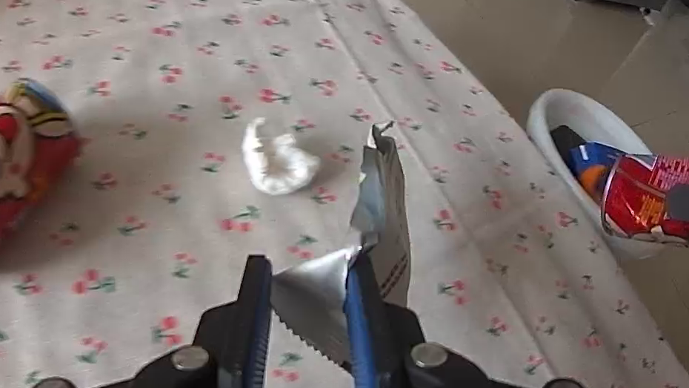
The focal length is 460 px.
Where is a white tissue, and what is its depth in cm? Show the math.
Pixel: (278, 167)
Edges: (244, 132), (303, 187)
Span in pixels = √((303 − 244)² + (187 − 132)²) = 81 px
True span ≈ 4.1 cm
Distance = focal length × true span ÷ span in pixels = 460 × 4.1 ÷ 81 = 23.3 cm
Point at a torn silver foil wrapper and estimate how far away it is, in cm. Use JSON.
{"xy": [307, 291], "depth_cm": 12.2}
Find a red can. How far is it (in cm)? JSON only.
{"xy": [15, 150], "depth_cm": 16.8}
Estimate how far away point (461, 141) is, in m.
0.295
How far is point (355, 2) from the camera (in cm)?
37.0
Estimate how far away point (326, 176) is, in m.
0.251
